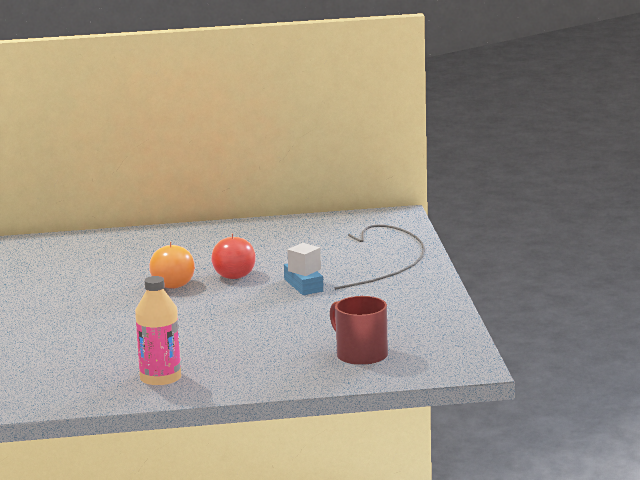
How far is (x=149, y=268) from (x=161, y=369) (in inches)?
19.73

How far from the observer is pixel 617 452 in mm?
4265

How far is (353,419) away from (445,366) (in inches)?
34.03

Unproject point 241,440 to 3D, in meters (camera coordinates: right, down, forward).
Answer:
(-0.154, 0.393, 4.021)

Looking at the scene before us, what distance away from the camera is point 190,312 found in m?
3.436

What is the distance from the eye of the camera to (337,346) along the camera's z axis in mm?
3234

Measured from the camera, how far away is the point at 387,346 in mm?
3238

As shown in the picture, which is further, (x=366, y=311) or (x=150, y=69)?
(x=150, y=69)

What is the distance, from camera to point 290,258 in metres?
3.507

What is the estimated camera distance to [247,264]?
11.622 ft

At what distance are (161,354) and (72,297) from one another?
1.367ft

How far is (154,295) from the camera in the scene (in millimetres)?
3132

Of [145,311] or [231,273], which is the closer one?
[145,311]

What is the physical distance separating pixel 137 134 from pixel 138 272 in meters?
0.300

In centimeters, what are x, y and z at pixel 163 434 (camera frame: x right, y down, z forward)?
(-30.5, 37.8, 399.6)

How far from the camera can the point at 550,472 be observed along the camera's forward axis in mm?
4191

